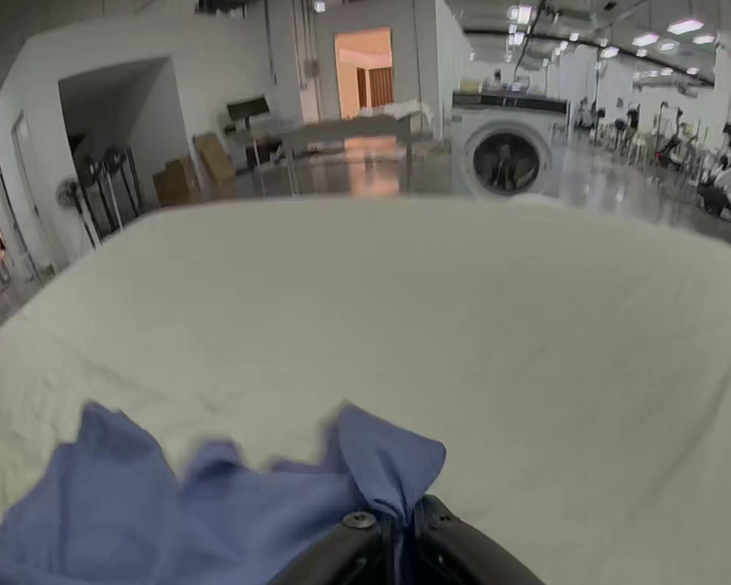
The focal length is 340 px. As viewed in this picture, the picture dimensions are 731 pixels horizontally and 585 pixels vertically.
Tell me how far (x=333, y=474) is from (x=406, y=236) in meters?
0.373

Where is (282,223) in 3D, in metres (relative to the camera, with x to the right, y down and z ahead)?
(-0.161, -0.136, 0.641)

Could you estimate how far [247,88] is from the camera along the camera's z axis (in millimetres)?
5282

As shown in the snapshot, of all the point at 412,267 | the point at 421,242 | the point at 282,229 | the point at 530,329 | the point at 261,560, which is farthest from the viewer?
the point at 282,229

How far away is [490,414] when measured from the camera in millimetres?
215

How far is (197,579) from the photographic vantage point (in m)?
0.149

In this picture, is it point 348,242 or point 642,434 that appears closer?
point 642,434

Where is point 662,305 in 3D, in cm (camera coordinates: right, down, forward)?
(34.8, -0.2, 29.1)

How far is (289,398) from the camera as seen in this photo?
0.257m

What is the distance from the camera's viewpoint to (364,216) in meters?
0.611

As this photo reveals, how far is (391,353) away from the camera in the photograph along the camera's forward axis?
0.940 ft

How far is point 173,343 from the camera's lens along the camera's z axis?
0.351 m

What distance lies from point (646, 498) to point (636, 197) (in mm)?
4036

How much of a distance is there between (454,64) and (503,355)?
7545mm

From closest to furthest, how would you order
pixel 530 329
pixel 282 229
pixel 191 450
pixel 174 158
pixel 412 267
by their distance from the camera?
pixel 191 450 → pixel 530 329 → pixel 412 267 → pixel 282 229 → pixel 174 158

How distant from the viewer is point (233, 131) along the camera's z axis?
5.169 metres

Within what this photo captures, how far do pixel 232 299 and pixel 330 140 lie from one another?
162.5 centimetres

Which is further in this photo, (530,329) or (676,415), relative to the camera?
(530,329)

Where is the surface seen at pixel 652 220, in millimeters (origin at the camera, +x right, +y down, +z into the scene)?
(2446, -773, 2178)

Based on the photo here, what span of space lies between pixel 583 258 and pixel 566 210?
0.738ft

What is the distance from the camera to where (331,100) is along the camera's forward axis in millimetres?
6054

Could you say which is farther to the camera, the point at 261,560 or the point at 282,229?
the point at 282,229

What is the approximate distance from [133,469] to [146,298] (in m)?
0.322
